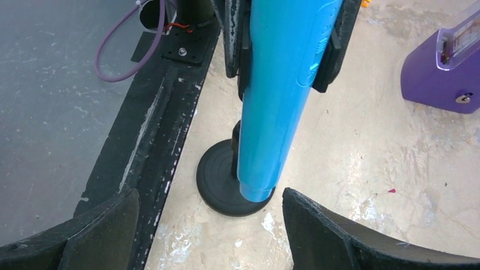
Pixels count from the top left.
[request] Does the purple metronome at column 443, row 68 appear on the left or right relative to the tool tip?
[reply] Right.
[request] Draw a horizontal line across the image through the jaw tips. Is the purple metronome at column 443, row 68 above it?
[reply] Yes.
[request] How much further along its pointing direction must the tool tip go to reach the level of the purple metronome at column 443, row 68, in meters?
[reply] 0.267 m.
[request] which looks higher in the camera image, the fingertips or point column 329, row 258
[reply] The fingertips.
